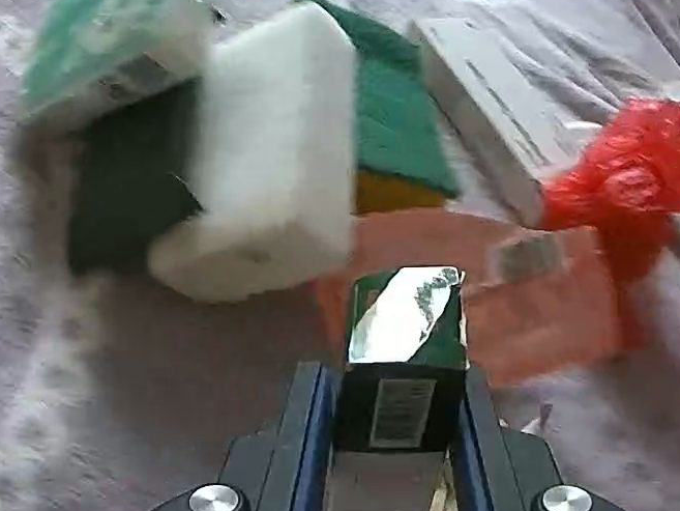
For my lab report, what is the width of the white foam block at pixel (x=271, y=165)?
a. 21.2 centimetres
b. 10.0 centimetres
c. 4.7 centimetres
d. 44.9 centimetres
c
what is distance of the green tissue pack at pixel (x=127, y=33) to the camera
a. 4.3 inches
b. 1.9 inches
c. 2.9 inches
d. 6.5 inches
d
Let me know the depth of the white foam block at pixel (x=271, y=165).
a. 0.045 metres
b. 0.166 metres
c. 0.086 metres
b
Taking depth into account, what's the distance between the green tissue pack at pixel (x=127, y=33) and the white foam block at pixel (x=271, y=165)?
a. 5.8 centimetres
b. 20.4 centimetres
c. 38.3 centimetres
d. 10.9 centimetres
a
